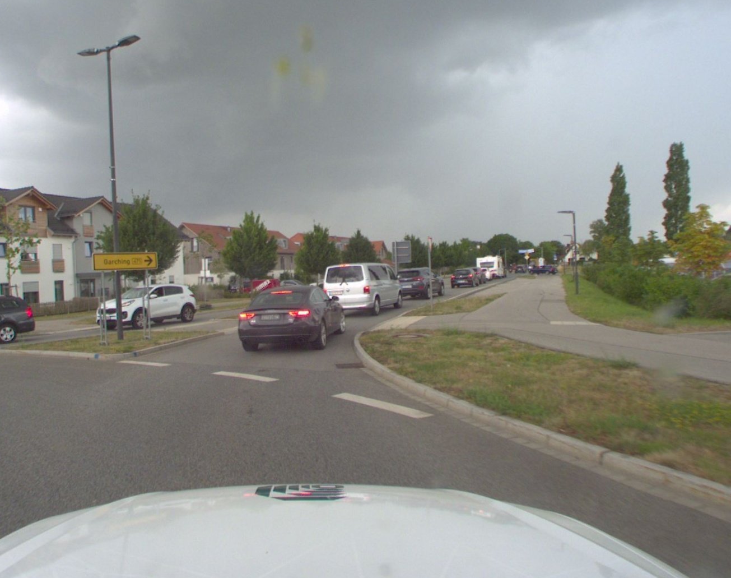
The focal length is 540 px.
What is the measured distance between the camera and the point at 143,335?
15.5 m

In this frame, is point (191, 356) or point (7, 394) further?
point (191, 356)

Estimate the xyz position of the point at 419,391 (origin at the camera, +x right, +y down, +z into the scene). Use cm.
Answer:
(64, 132, 731)

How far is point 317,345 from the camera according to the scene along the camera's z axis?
11602mm

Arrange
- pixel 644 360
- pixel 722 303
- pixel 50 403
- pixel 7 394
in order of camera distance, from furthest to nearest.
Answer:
pixel 722 303
pixel 644 360
pixel 7 394
pixel 50 403

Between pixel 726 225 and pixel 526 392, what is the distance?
28444 millimetres

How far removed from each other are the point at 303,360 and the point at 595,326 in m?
7.61

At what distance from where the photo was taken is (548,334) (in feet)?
40.5

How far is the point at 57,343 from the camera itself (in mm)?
13761

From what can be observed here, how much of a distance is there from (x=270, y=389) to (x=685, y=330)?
385 inches

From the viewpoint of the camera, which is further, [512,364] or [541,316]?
[541,316]

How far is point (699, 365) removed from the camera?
8310mm

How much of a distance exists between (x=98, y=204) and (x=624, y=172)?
234 feet

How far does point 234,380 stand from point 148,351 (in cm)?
506

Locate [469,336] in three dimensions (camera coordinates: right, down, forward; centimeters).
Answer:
(207, 98, 1186)

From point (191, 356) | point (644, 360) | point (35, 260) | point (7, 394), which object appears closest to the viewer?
point (7, 394)

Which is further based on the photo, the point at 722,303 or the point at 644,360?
the point at 722,303

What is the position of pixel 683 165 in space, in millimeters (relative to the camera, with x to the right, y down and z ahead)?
(42147, -16661, 80074)

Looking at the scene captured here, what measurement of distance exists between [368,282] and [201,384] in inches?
475

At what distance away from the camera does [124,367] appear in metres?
9.73

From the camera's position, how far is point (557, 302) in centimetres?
2352

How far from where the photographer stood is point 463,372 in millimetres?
8103

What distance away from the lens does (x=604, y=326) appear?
45.7ft
